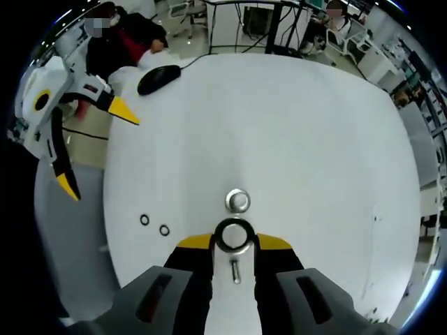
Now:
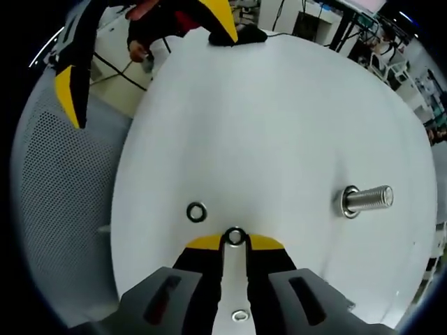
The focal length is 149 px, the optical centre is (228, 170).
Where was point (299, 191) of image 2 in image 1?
[196, 199]
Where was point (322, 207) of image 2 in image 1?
[216, 207]
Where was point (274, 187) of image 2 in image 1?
[180, 199]
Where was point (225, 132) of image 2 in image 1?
[151, 171]
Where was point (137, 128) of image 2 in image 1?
[107, 176]
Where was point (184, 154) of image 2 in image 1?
[133, 189]
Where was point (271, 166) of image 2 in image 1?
[177, 186]
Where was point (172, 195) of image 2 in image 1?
[132, 213]
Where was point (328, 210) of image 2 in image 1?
[222, 208]
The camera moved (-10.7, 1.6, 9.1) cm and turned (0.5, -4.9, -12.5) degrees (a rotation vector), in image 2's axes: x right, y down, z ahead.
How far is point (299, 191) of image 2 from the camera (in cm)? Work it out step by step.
In image 1: (196, 199)
Lens distortion: too large to triangulate
Depth by eye: about 13.2 cm
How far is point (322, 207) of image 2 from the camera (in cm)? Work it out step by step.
In image 1: (216, 207)
Lens distortion: too large to triangulate
Depth by eye: about 12.7 cm
